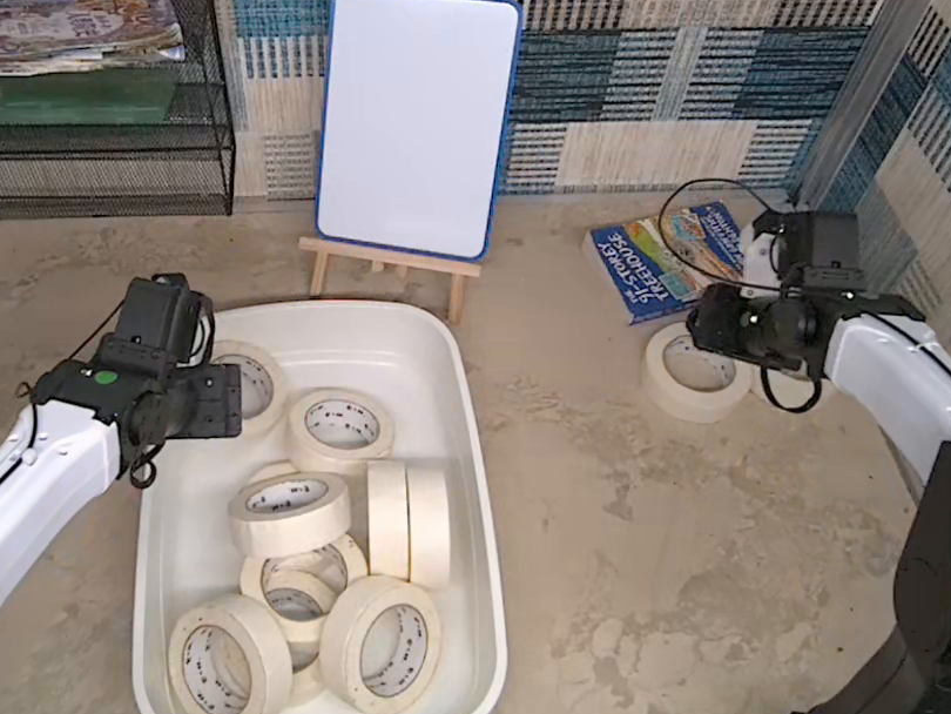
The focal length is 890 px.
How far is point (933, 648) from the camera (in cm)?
49.3
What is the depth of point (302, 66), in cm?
111.8
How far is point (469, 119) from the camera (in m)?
1.02
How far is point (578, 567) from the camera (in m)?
0.91
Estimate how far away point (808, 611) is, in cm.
88.0
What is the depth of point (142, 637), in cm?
77.9
